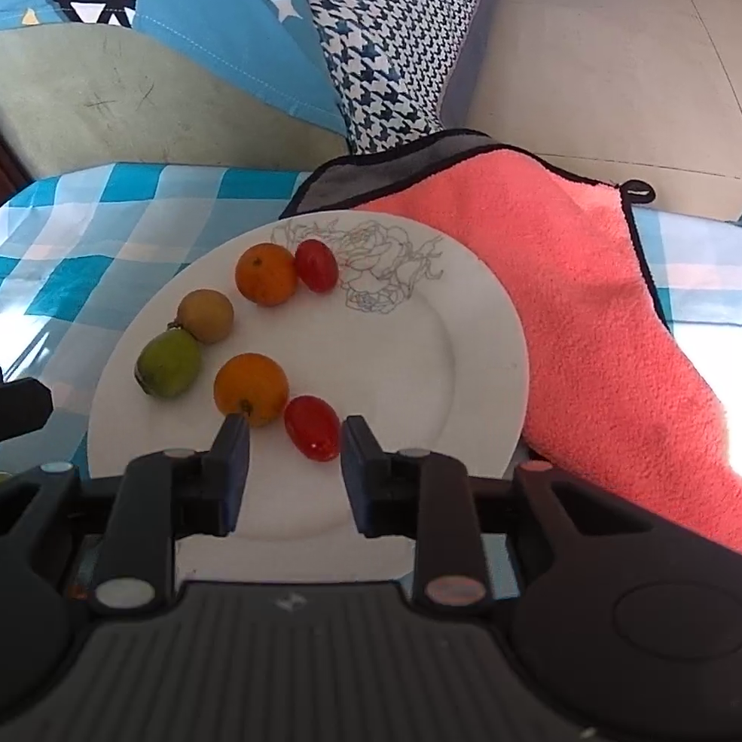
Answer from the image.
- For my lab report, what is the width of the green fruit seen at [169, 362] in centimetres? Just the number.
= 3.5
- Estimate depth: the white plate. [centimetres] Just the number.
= 24.1
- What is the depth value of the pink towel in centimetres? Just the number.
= 17.3
